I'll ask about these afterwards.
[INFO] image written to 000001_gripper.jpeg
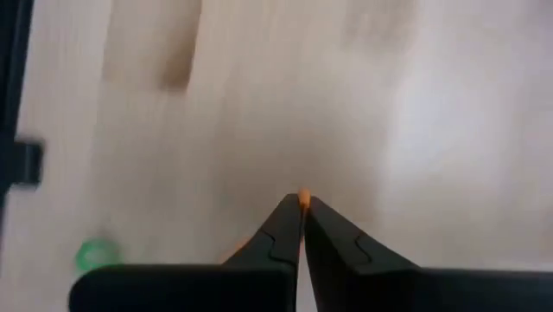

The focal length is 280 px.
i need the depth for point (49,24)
13.9 centimeters.
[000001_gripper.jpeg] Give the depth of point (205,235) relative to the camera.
12.8 centimeters.
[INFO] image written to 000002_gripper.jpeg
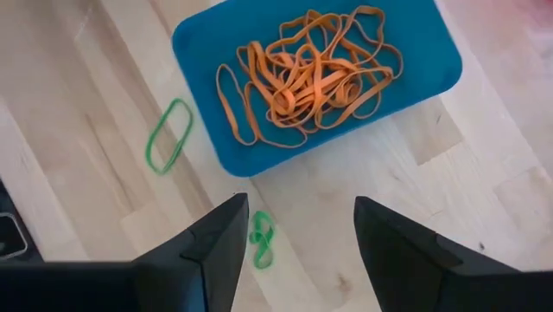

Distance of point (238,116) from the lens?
26.8 centimeters.
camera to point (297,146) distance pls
26.0 centimeters.
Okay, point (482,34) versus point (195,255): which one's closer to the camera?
Point (195,255).
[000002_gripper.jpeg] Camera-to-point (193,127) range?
27.4 centimeters.
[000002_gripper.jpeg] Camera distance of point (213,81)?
26.6 centimeters.
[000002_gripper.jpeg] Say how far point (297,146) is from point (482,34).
19.8 centimeters.
